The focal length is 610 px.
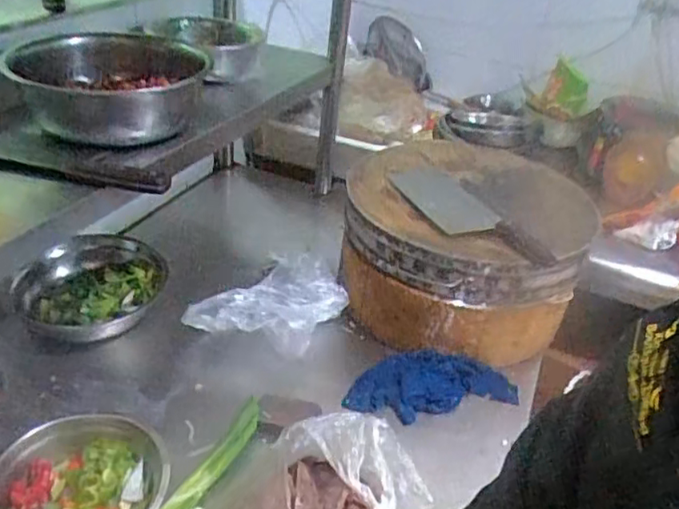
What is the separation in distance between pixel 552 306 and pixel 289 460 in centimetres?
53.1

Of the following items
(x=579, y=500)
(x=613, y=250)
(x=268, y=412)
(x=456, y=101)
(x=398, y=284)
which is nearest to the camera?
(x=579, y=500)

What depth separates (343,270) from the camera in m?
1.04

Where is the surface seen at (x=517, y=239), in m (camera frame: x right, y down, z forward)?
(0.270, -0.022, 0.928)

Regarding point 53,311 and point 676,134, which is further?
point 676,134

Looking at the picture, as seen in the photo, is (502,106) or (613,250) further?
(502,106)

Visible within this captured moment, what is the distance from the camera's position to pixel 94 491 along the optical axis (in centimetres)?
67.6

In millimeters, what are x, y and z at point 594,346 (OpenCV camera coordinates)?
(584, 210, 1403)

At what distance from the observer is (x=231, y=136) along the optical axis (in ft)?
4.67

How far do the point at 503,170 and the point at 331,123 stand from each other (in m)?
0.77

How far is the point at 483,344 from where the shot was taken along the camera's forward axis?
37.96 inches

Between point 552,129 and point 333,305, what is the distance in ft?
4.25

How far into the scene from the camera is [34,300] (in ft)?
3.07

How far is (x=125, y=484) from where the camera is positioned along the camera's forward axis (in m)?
0.69

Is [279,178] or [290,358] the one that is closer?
[290,358]

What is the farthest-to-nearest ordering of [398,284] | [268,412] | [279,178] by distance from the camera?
[279,178], [398,284], [268,412]

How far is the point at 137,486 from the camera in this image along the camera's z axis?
690 millimetres

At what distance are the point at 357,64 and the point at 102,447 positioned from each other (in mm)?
1466

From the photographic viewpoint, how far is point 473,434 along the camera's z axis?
880 mm

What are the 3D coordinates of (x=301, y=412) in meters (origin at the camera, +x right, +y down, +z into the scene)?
(-0.051, 0.211, 0.818)

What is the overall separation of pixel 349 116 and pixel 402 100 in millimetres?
418

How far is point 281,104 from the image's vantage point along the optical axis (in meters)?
1.49

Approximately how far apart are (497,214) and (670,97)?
3.378ft
